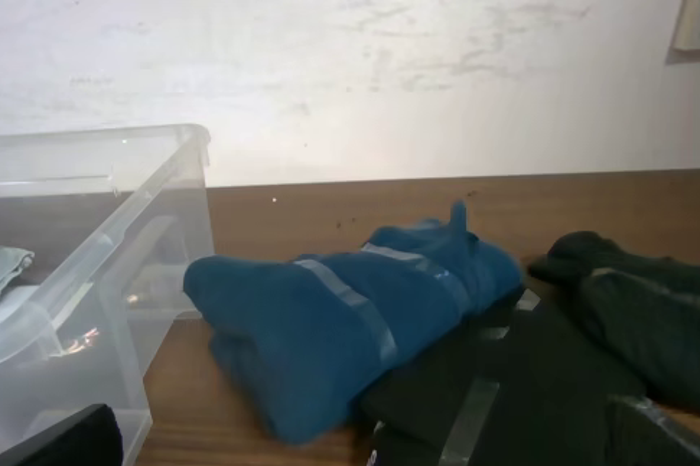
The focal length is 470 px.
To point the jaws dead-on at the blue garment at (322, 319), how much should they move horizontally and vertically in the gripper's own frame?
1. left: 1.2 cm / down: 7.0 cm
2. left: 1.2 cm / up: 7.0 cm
1. left: 1.2 cm / down: 7.0 cm
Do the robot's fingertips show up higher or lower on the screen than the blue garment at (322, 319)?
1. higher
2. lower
2. lower
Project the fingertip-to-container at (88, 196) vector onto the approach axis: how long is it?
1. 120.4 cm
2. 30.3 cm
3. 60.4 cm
2. 30.3 cm
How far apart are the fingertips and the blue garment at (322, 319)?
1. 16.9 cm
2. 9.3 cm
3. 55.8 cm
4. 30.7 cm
1. 16.9 cm
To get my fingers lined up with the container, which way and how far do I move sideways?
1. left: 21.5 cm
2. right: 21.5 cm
1. left: 21.5 cm
